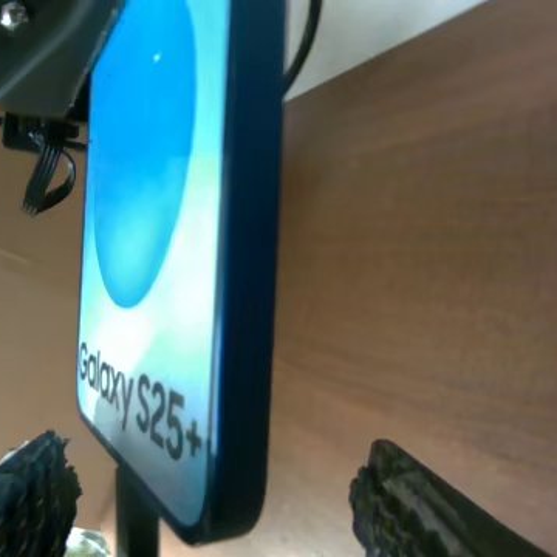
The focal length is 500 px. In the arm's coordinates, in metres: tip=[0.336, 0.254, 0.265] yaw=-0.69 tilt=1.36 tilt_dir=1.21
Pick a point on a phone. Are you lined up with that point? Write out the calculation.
Phone: at (181, 208)
Where the gripper would land if lowered vertically: (218, 461)
Offset right in the picture ≈ 0.040 m (measured in the arm's xy plane; from this camera angle, the point appears left of the landing spot)
Offset up in the picture ≈ 0.012 m
Picture right, in the arm's axes = (cos(yaw), sin(yaw)) = (cos(-0.69), sin(-0.69)) = (0.771, -0.637)
Picture up, in the arm's axes = (-sin(yaw), cos(yaw)) = (0.637, 0.771)
Move = offset right × picture right + offset up × picture up = 0.040 × (0.771, -0.637) + 0.012 × (0.637, 0.771) = (0.038, -0.016) m
Goal = tip + move = (0.336, 0.254) + (0.038, -0.016) = (0.374, 0.238) m
Length of the move = √(0.038² + (-0.016)²) = 0.041 m
Lined up (within 0.02 m)? 0.041 ≥ 0.02, so no
